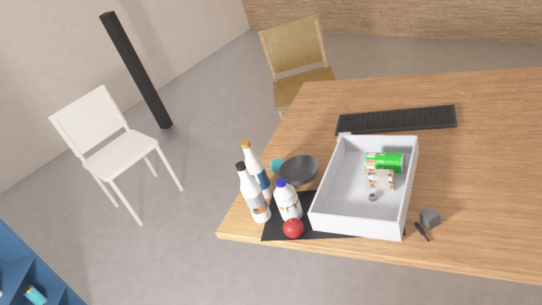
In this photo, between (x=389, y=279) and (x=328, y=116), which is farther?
(x=389, y=279)

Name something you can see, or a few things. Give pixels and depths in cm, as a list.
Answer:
- bowl (299, 170): 144.3 cm
- bottle (257, 169): 130.7 cm
- keyboard (398, 120): 149.1 cm
- ball (276, 164): 143.6 cm

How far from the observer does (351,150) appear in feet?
4.743

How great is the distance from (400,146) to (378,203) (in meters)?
0.244

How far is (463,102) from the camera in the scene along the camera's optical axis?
58.50 inches

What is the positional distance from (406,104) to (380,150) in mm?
302

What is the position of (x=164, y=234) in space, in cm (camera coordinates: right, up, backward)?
(-71.6, -55.0, -265.5)

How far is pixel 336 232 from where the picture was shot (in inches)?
46.30

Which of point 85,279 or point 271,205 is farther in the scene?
point 85,279

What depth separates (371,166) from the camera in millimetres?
1291

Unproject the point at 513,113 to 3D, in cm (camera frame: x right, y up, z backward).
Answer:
(83.3, 13.4, -136.2)

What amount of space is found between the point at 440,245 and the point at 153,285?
1.798 metres

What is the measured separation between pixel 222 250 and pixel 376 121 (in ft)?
4.337

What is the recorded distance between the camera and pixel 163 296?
7.383ft

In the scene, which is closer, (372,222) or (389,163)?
(372,222)

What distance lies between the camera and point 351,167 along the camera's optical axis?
137.7 cm

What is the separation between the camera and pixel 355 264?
205.1 centimetres

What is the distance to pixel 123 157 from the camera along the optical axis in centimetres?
268.4
